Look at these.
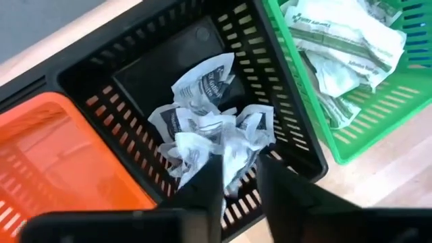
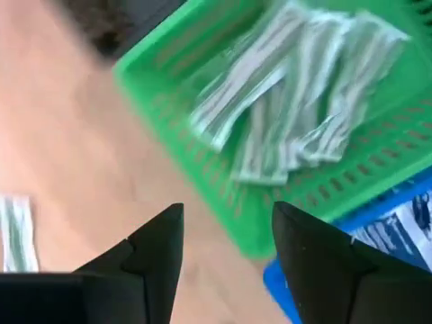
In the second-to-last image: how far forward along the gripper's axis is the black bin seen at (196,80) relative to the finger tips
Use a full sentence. The axial distance from the jaws to the black bin seen at (196,80) is 2.4 inches.
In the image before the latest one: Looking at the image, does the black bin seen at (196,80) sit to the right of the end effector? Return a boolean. false
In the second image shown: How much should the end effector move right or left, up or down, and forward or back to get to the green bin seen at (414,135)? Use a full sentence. My fingers reach the green bin seen at (414,135) once I move 3.6 inches to the right, 0.8 inches up and 1.5 inches forward.
